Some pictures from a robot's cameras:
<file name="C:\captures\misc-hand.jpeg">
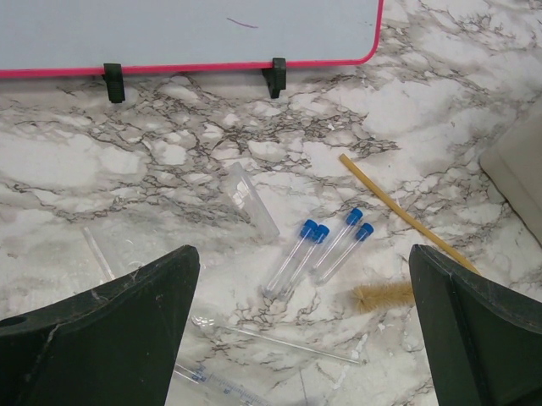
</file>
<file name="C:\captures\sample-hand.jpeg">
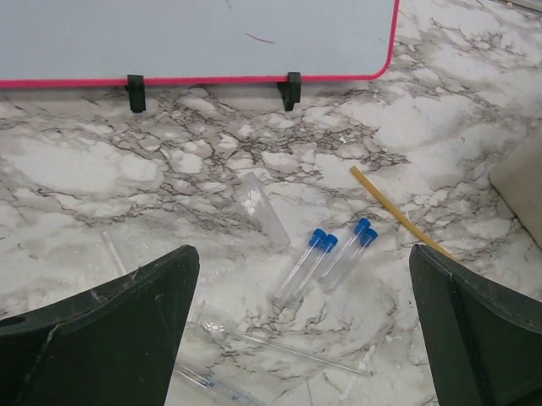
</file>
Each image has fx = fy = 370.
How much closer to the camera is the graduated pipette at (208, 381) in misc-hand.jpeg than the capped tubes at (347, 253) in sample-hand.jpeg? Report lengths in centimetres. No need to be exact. 8
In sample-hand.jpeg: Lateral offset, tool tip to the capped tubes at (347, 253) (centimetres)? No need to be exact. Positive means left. -3
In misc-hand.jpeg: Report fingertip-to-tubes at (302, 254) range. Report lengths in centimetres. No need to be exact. 21
